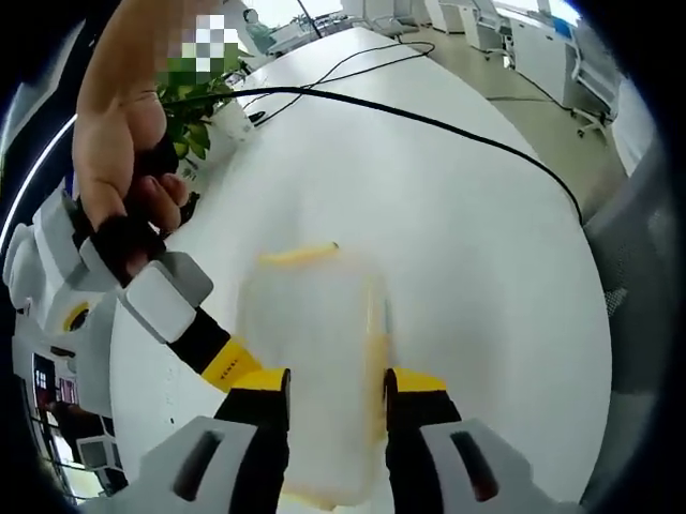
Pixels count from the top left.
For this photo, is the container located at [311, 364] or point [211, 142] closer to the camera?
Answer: Between the container located at [311, 364] and point [211, 142], the one closer to the camera is the container located at [311, 364].
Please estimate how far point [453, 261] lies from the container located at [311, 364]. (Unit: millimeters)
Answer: The distance separating point [453, 261] and the container located at [311, 364] is roughly 158 millimeters.
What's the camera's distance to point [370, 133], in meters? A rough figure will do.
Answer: Seen from the camera, point [370, 133] lies at a depth of 0.29 meters.
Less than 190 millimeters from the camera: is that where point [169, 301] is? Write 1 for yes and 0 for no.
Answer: 1
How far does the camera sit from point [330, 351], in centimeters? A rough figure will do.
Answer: Point [330, 351] lies at roughly 19 centimeters from the camera.
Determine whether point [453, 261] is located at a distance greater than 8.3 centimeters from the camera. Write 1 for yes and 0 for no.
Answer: 1
